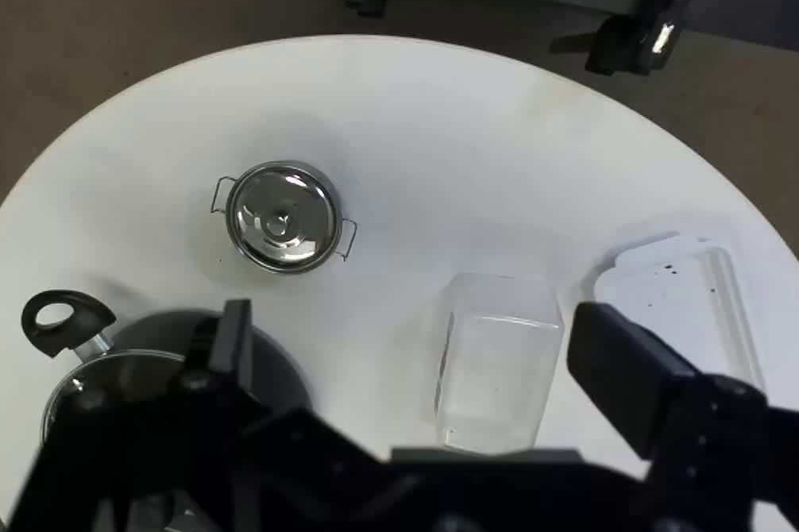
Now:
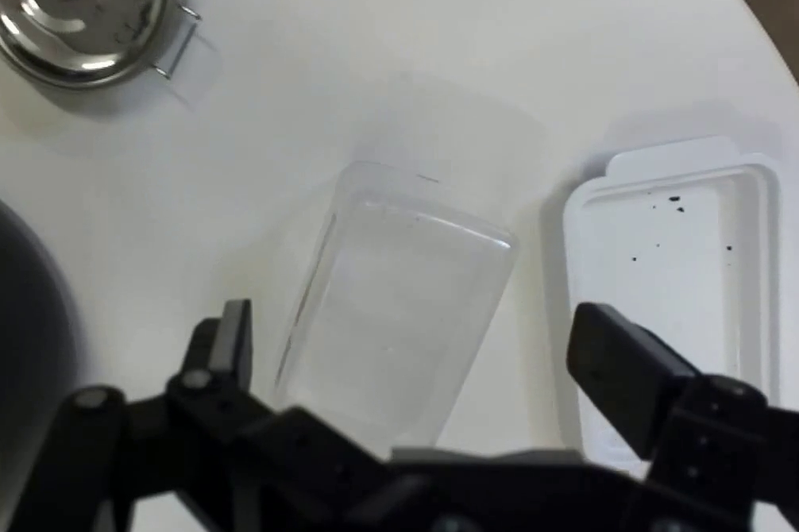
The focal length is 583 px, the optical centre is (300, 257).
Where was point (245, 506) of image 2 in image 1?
on the gripper
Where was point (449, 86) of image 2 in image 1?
[508, 225]
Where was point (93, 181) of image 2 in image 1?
[303, 308]
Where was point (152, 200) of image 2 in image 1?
[340, 313]
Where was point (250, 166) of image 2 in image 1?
[395, 286]
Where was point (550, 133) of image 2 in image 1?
[578, 241]
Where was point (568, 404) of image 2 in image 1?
hidden
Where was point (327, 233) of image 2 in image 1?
[449, 317]
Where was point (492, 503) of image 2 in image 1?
on the gripper
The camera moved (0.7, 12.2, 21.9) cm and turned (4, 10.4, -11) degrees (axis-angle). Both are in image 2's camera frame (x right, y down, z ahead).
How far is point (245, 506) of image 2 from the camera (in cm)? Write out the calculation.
In image 1: it moves with the camera, so can't triangulate
Depth by eye ≈ 9.9 cm
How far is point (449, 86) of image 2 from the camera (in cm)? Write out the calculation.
In image 1: (508, 225)
Lens distortion: small
With the camera's turn undone = (508, 225) rotated by (-4, -10.4, 11) degrees = (394, 295)
Disparity in y = 295 - 86 = 209 px
Pixels from centre = 295 - 257 = 38 px
Depth = (focal length * move down - pixels from centre * move ahead) / disparity = (583 * 12.2 - 38 * 21.9) / 209 = (7112.6 - 832.2) / 209 = 6280.4 / 209 = 30.0 cm
